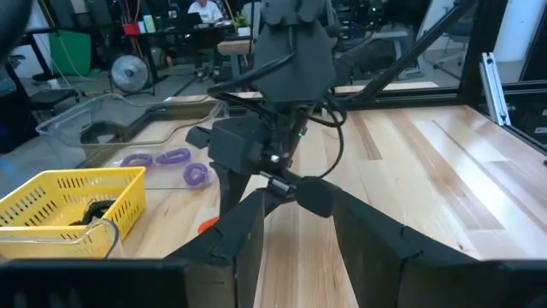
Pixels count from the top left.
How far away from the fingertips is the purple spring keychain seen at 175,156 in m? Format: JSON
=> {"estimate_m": 0.411}
